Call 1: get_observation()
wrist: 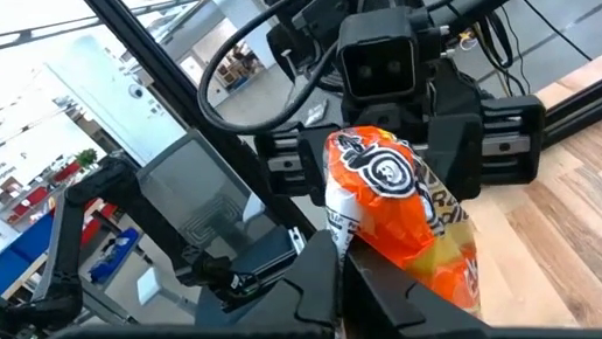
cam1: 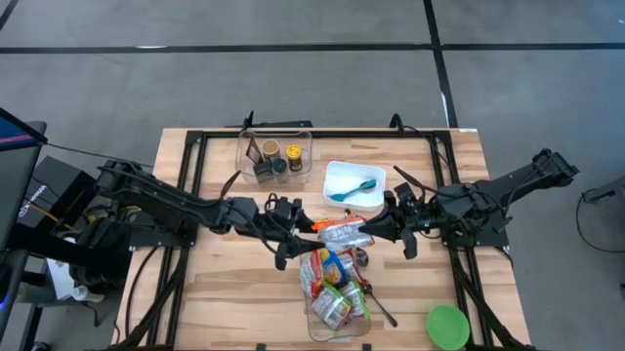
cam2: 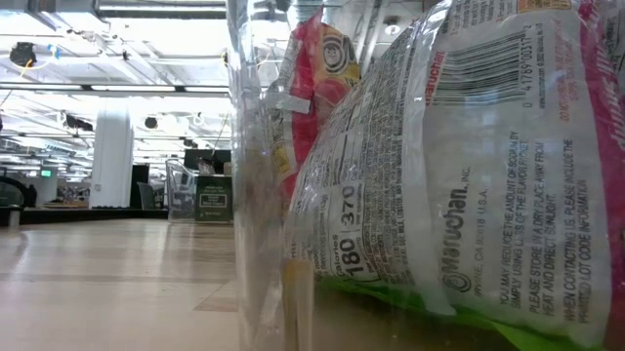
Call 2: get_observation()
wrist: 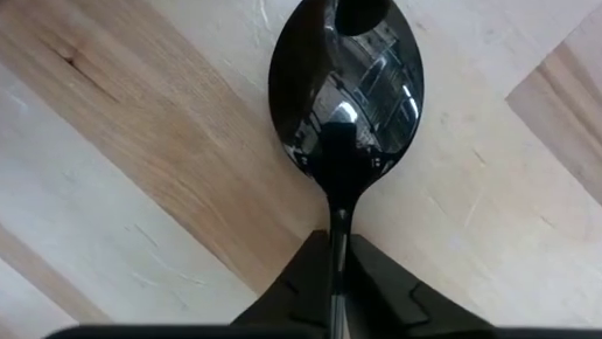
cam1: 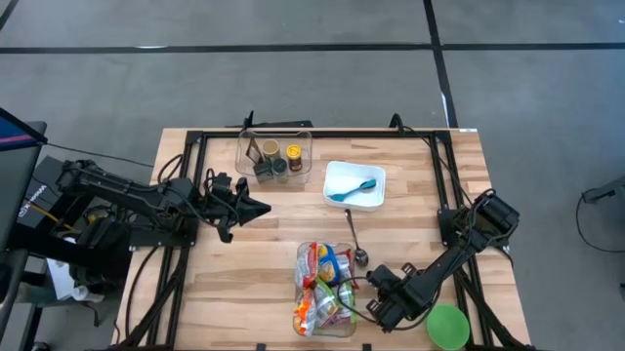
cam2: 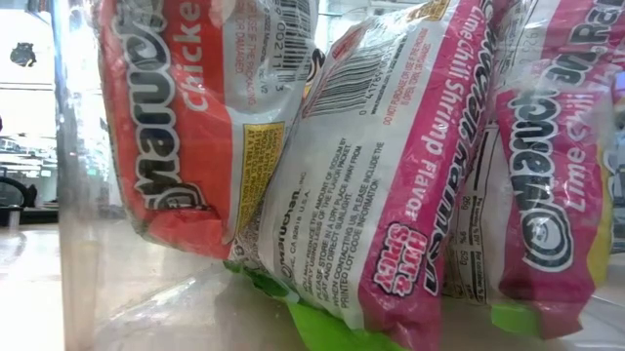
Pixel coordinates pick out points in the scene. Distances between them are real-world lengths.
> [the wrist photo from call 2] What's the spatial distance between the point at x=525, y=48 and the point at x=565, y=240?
Around 0.056 metres.
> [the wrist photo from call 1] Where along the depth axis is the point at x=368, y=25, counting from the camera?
Estimated at 0.237 metres.
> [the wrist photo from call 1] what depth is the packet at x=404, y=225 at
0.098 metres or so.
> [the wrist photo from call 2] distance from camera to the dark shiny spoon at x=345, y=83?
Its depth is about 0.094 metres.
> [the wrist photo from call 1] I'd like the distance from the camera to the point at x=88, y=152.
Roughly 4.252 metres.
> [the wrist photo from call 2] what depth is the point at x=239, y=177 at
0.106 metres.
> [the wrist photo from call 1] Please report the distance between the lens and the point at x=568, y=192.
Its depth is about 0.527 metres.
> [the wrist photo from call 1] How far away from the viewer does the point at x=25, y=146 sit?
Roughly 4.016 metres from the viewpoint.
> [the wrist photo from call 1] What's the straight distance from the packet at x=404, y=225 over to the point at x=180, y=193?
My estimate is 1.778 metres.
